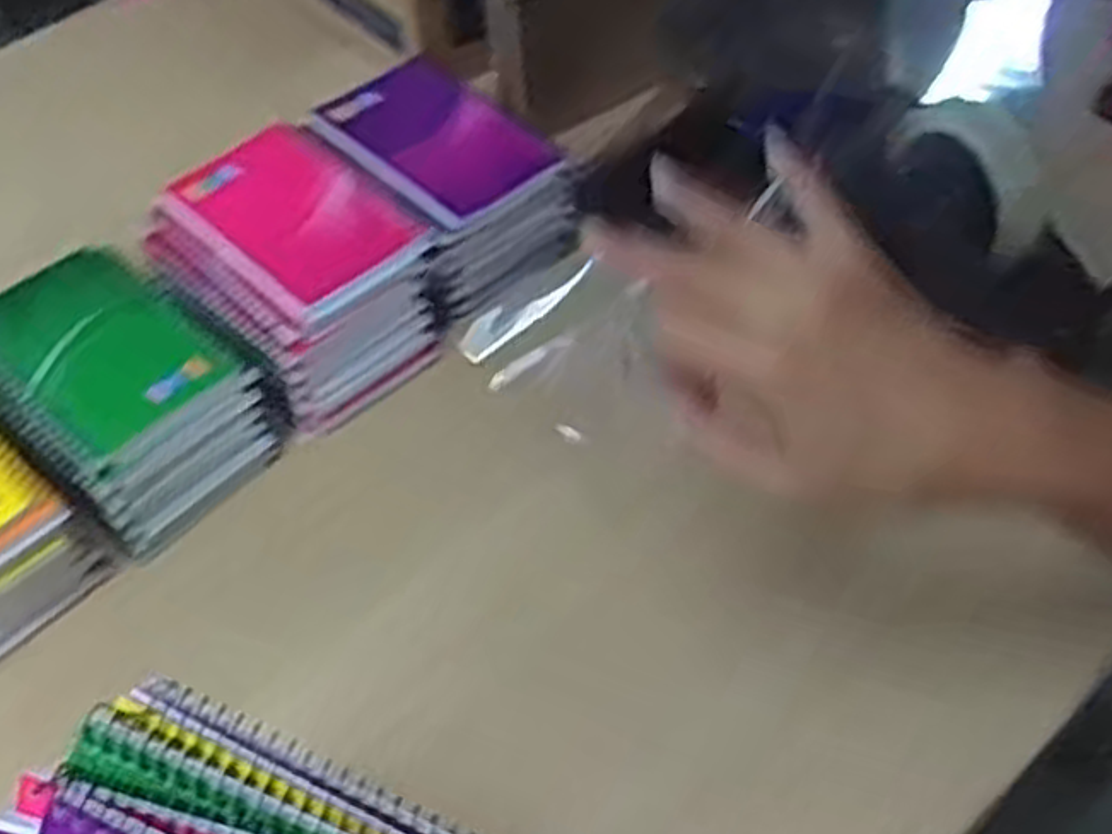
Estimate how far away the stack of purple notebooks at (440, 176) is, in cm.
66.9
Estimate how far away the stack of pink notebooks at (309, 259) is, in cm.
63.9
